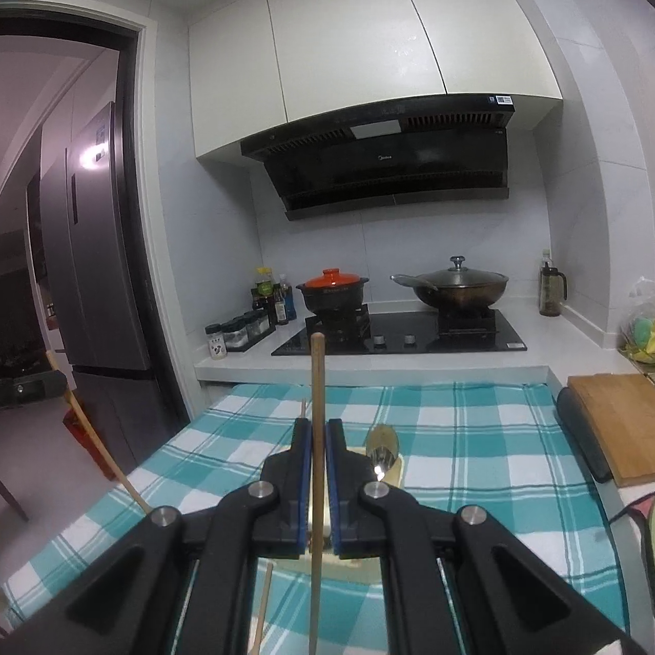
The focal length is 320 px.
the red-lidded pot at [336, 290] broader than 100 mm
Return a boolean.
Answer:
true
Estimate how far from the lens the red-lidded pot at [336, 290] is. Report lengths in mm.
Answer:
994 mm
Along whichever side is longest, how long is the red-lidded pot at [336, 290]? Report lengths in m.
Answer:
0.207 m
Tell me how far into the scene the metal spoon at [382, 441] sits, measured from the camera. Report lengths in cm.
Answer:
35.1 cm
